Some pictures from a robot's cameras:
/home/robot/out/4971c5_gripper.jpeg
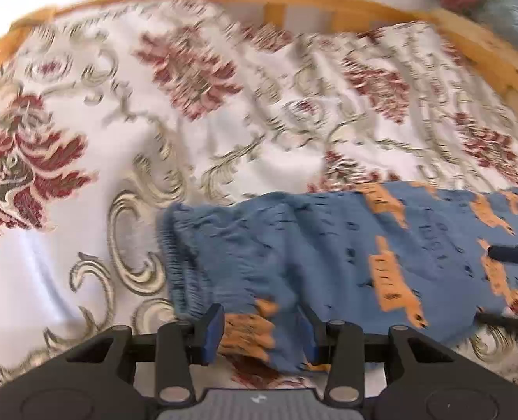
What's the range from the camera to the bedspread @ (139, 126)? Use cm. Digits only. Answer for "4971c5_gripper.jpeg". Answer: 24.0
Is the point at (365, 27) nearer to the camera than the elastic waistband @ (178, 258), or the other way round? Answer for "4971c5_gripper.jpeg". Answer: elastic waistband @ (178, 258)
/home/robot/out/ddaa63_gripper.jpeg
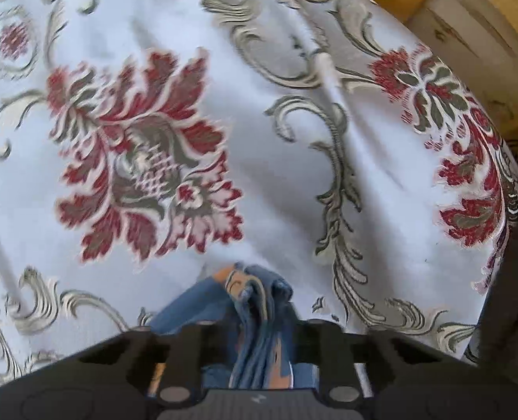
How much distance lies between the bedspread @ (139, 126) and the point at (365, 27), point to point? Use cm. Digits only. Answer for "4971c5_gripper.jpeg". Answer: 69.8
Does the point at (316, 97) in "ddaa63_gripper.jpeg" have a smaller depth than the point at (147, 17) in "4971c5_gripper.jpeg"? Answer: Yes.
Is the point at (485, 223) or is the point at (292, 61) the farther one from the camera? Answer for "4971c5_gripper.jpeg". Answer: point at (292, 61)
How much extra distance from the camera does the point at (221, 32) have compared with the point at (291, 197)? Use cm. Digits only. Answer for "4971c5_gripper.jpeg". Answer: 15.9
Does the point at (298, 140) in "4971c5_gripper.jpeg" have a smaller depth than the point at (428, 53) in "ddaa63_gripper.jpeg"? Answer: No.
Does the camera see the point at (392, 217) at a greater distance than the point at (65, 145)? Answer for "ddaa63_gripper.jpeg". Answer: No.
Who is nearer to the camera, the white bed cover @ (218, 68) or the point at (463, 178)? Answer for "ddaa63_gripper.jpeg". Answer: point at (463, 178)
